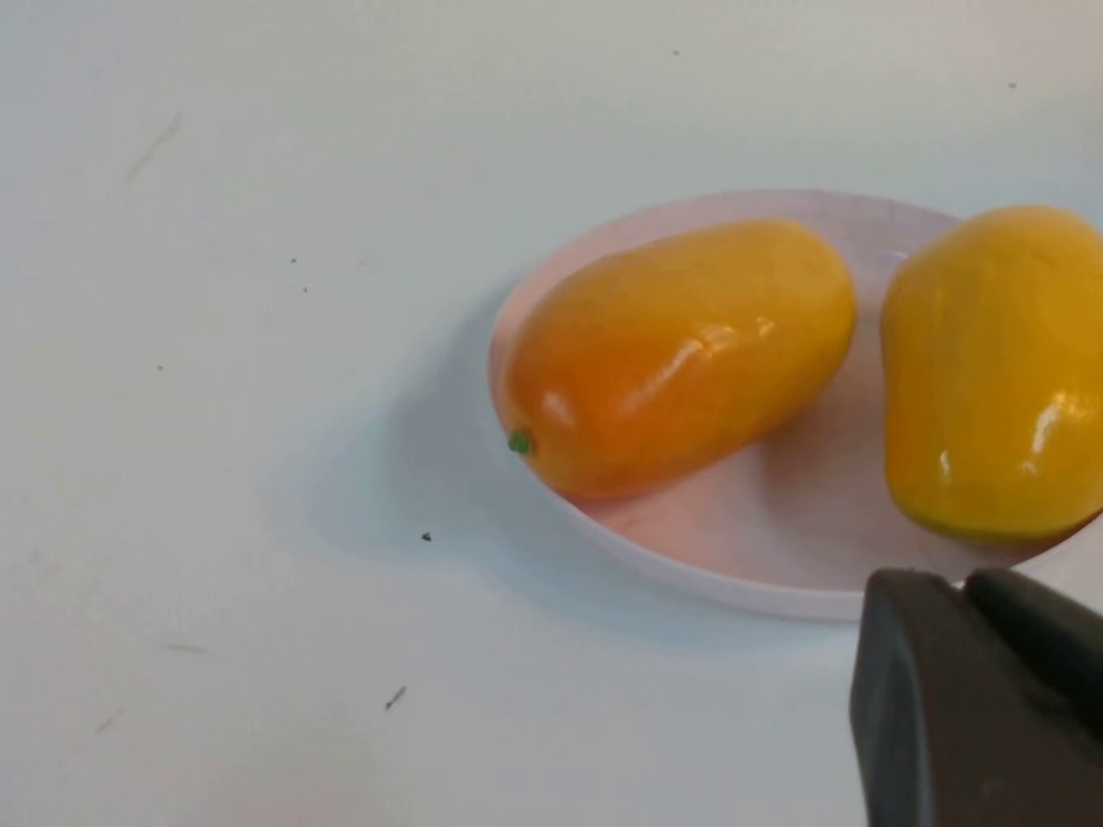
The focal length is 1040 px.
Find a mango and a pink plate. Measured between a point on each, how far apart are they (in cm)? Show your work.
Mango: at (667, 354), depth: about 26.0 cm
Pink plate: at (779, 529), depth: about 28.3 cm
Gap in the image plane: about 5.7 cm
Depth gap = 28.3 - 26.0 = 2.3 cm
Total distance = sqrt(gap in the image plane^2 + depth gap^2) = sqrt(5.7^2 + 2.3^2) = 6.1 cm
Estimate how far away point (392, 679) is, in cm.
26.1
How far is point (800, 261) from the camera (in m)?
0.29
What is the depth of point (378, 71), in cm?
52.5
